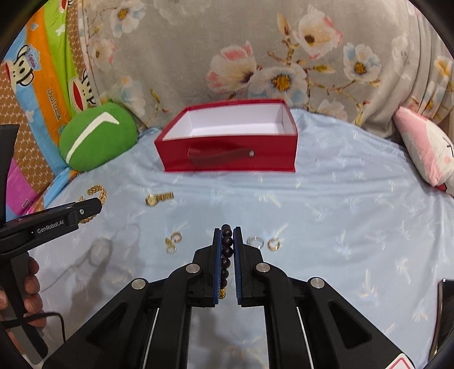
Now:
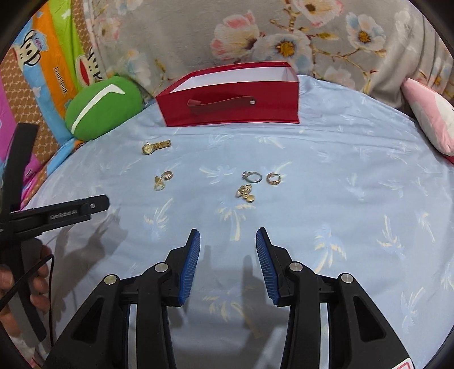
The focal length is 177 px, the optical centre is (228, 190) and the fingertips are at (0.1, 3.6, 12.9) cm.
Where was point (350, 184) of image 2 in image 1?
[339, 243]
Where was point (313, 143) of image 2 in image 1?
[308, 199]
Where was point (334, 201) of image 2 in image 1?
[324, 262]
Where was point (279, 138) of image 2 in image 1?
[277, 194]
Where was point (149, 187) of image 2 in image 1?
[160, 248]
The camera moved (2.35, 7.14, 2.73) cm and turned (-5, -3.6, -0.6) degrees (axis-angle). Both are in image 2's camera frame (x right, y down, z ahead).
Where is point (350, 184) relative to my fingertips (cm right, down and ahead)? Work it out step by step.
Same point in image 1: (339, 243)
Lens distortion: too large to triangulate
Estimated depth ≈ 18.9 cm
Right of the camera ≈ 15.9 cm
Down from the camera ≈ -0.8 cm
From the fingertips = (right, down, depth) − fingertips = (15.9, -0.8, 18.9) − (0.1, 3.6, 12.9) = (15.8, -4.4, 6.0) cm
Is that point where the fingertips would close? no
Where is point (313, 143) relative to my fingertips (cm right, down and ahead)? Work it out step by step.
Same point in image 1: (308, 199)
Lens distortion: too large to triangulate
Estimated depth ≈ 26.7 cm
Right of the camera ≈ 14.4 cm
Down from the camera ≈ -8.0 cm
From the fingertips = (right, down, depth) − fingertips = (14.4, -8.0, 26.7) − (0.1, 3.6, 12.9) = (14.3, -11.6, 13.8) cm
Is that point where the fingertips would close? no
